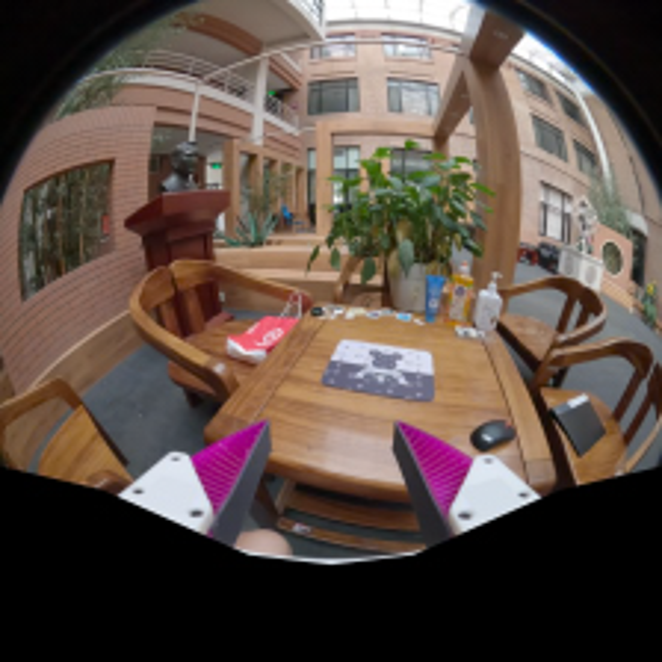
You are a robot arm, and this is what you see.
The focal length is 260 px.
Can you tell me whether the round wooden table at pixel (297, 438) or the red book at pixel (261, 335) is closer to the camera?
The round wooden table is nearer.
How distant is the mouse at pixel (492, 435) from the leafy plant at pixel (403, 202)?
Just about 42.4 inches.
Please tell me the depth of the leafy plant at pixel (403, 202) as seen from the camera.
Its depth is about 43.0 inches.
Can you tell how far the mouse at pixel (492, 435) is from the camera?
14.8 inches from the camera.
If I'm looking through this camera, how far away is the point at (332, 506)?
About 27.9 inches.
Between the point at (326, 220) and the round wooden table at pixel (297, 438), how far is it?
The distance is about 187.1 inches.
